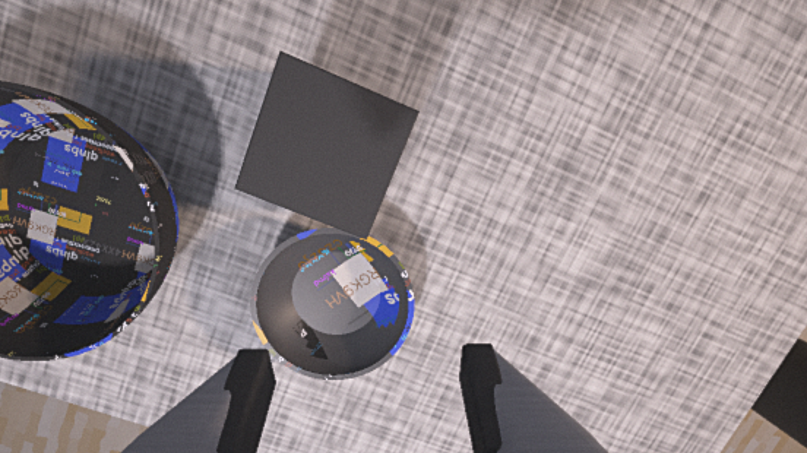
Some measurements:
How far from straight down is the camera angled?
about 13 deg
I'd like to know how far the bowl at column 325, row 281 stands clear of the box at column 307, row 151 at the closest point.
about 7 mm
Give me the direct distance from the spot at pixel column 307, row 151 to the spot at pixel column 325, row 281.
about 100 mm
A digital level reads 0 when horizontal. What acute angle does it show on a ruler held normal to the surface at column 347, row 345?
about 45 deg
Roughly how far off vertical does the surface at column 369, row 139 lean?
about 90 deg
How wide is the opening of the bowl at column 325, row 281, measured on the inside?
about 86 mm
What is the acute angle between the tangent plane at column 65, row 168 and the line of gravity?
about 90 deg
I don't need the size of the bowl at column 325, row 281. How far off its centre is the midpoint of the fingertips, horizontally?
about 45 mm
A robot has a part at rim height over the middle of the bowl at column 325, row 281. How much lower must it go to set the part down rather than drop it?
about 20 mm
